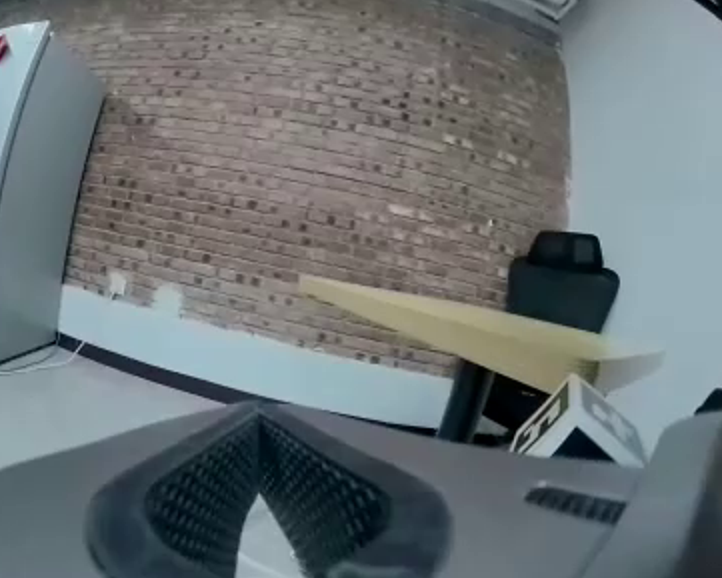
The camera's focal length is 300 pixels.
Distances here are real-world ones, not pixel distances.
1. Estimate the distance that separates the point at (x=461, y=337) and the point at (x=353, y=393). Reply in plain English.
About 4.1ft.
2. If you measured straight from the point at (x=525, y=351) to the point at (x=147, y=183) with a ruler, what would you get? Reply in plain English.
Just about 5.2ft.
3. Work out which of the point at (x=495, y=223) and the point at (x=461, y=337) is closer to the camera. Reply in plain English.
It's the point at (x=461, y=337).
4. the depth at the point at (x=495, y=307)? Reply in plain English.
It's 5.4ft away.
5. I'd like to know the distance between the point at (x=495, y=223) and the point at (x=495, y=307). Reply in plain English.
That's roughly 1.4ft.
